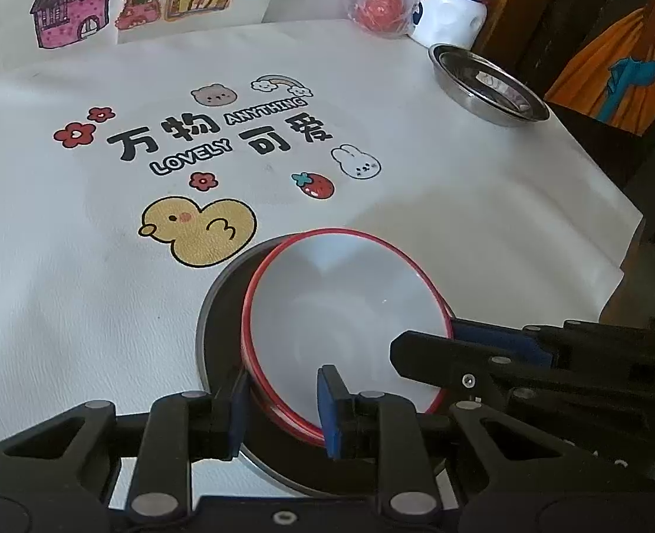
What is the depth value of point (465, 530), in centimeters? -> 5.2 centimeters
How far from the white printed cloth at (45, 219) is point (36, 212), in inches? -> 0.4 inches
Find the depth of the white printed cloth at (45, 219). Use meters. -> 0.224 meters
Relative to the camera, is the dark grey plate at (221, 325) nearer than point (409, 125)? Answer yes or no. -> Yes
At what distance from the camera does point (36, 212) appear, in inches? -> 8.9 inches
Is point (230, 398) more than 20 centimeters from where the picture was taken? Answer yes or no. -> No
